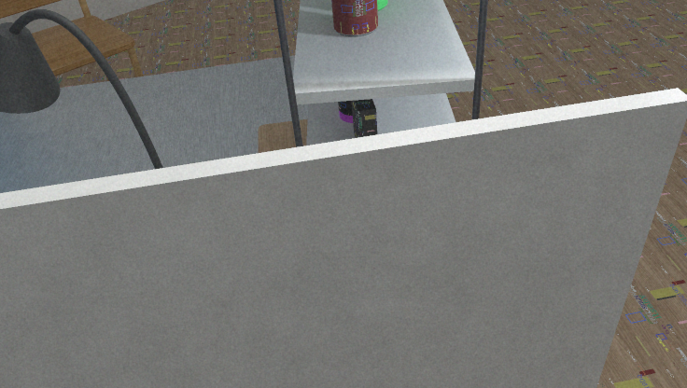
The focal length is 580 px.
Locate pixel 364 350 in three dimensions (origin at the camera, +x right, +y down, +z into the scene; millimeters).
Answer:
(21, 157, 584)

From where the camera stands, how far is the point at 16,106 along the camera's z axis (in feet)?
2.67

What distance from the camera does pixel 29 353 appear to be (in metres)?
0.51

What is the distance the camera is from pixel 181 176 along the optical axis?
429 mm

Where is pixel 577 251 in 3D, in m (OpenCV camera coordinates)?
(0.221, 0.054, 0.547)

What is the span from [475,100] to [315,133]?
309 millimetres

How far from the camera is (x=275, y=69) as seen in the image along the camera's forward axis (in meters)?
1.62

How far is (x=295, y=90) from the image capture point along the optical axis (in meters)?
0.82

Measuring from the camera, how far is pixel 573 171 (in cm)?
48.4

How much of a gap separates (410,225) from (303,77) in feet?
1.40

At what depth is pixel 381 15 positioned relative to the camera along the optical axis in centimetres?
101.3

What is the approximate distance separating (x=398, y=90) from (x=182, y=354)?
0.46 metres

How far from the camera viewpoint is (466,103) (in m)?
2.59

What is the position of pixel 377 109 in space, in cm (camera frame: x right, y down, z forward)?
(6.3, -15.5, 106.7)

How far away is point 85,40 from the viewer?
0.78 m

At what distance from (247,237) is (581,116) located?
0.921 feet

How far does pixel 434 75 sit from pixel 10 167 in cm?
101.8
